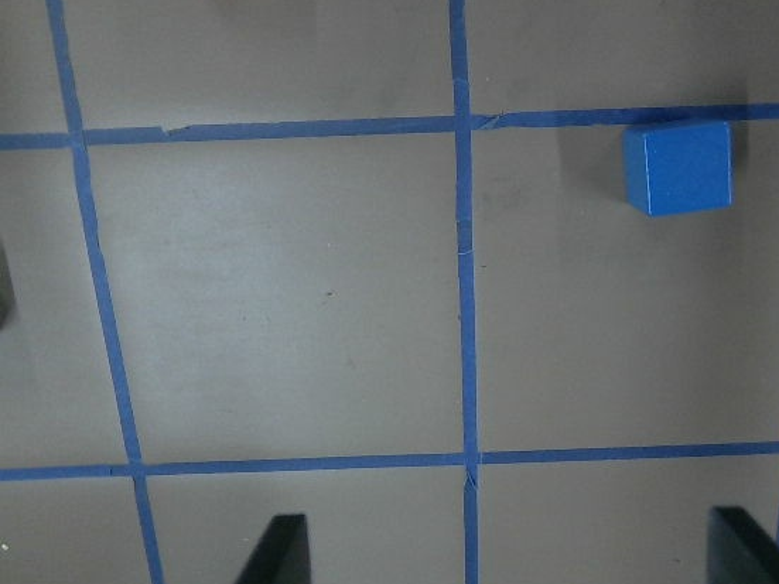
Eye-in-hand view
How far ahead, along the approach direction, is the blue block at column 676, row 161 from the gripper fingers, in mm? 225 mm.
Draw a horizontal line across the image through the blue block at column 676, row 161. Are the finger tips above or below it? Below.
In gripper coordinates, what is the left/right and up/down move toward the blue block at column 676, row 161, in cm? 11.4 cm to the right; 11.1 cm up.
